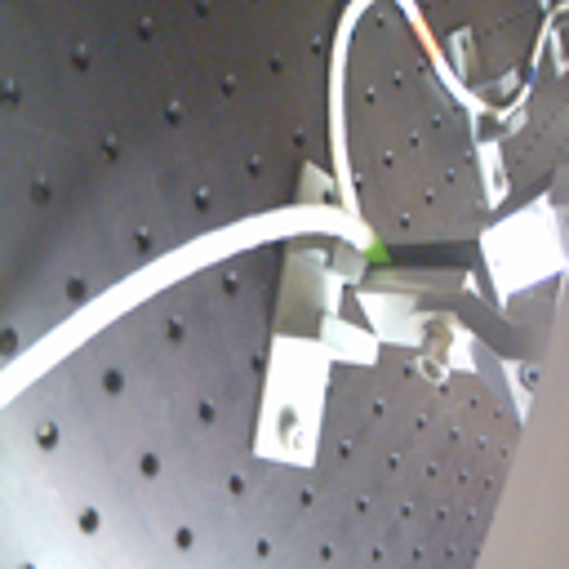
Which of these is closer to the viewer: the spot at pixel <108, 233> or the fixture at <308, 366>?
The spot at pixel <108, 233>.
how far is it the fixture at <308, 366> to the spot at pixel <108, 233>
Around 8.6 cm.
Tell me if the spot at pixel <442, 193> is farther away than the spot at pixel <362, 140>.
Yes.
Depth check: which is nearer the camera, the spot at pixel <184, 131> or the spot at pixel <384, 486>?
The spot at pixel <184, 131>.
